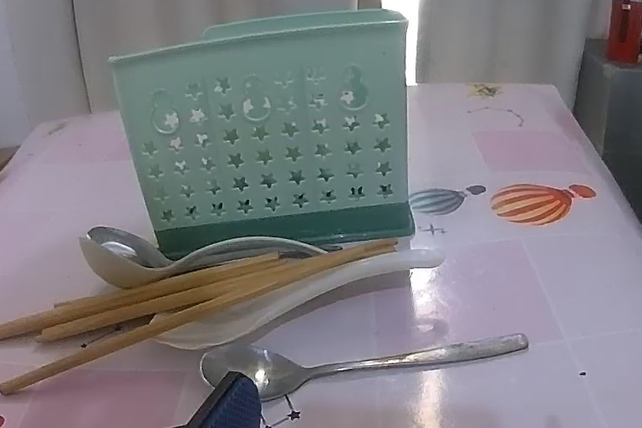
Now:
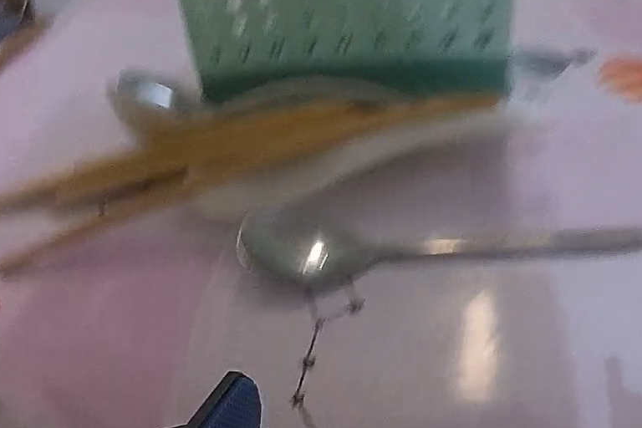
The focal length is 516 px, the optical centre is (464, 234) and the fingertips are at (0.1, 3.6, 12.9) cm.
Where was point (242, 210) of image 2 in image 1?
[201, 343]
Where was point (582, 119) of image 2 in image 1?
[476, 246]
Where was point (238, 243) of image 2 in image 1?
[201, 370]
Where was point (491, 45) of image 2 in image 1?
[391, 196]
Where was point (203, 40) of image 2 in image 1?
[155, 203]
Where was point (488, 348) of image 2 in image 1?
out of view
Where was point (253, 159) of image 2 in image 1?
[206, 302]
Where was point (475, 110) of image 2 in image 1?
[382, 251]
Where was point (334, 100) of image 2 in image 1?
[267, 252]
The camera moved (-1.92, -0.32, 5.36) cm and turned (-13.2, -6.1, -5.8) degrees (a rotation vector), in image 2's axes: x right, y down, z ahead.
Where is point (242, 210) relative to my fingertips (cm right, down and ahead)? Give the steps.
In image 1: (201, 343)
Lens distortion: too large to triangulate
Depth ≈ 19.7 cm
Right of the camera ≈ -9.1 cm
Down from the camera ≈ -1.0 cm
Offset = (right, down, depth) - fingertips = (-9.1, -1.0, 19.7) - (0.1, 3.6, 12.9) = (-9.2, -4.6, 6.8) cm
Between the fingers? no
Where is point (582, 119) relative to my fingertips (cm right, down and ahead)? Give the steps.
In image 1: (476, 246)
Lens distortion: too large to triangulate
Depth ≈ 26.9 cm
Right of the camera ≈ 6.4 cm
Down from the camera ≈ -6.2 cm
Offset = (right, down, depth) - fingertips = (6.4, -6.2, 26.9) - (0.1, 3.6, 12.9) = (6.3, -9.8, 14.0) cm
Between the fingers? no
